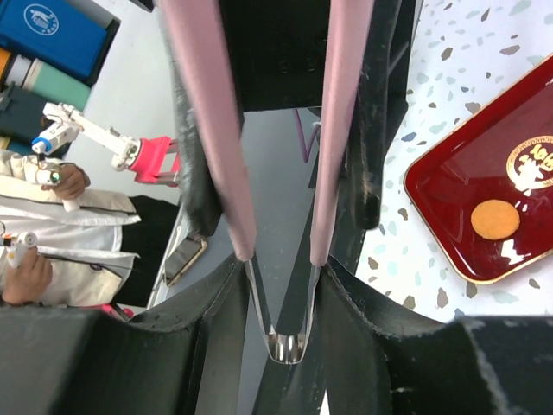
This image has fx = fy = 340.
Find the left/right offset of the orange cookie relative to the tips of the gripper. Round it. Right by 0.21m
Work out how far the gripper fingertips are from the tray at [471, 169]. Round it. 0.32m
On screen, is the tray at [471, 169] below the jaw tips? No
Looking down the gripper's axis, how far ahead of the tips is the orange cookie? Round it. 0.13m
